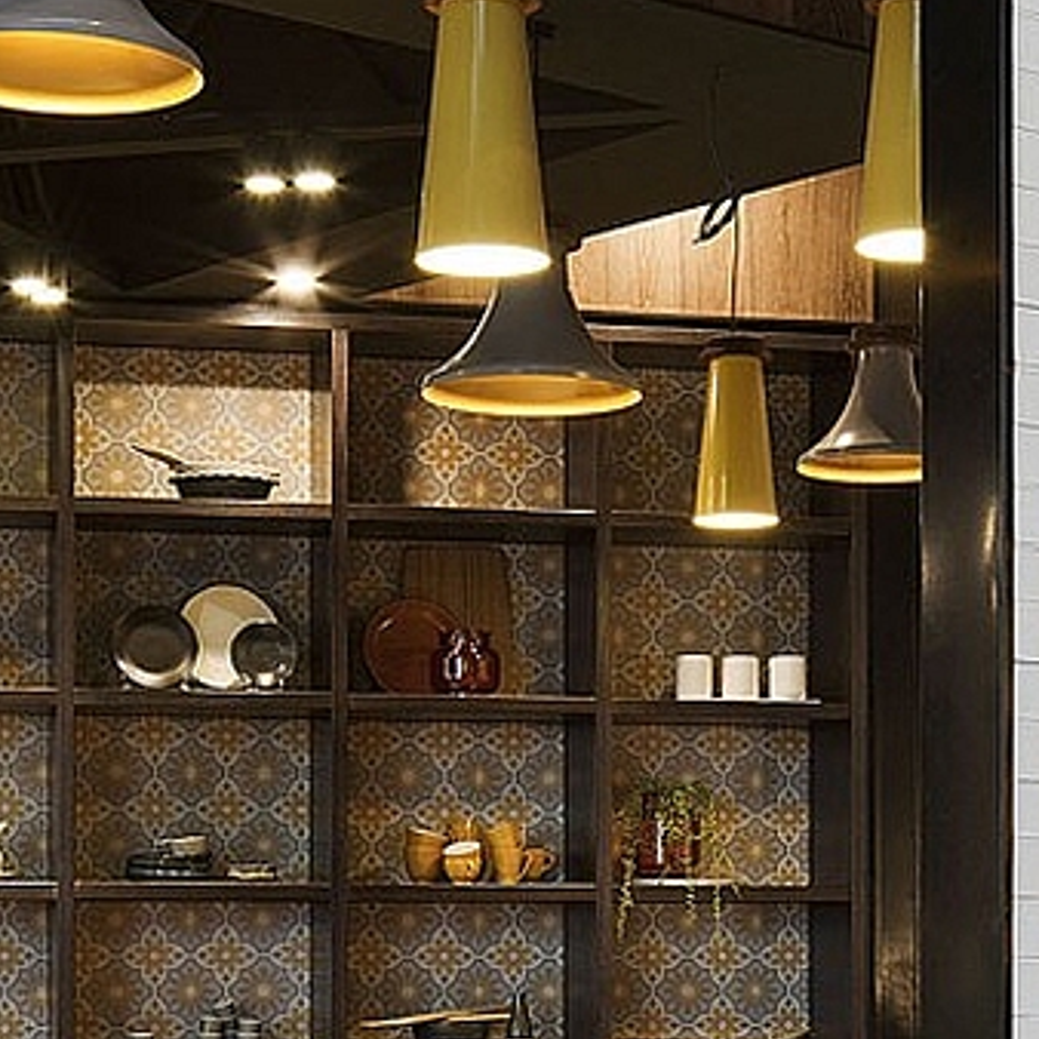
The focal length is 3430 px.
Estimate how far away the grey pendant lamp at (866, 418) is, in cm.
808.6
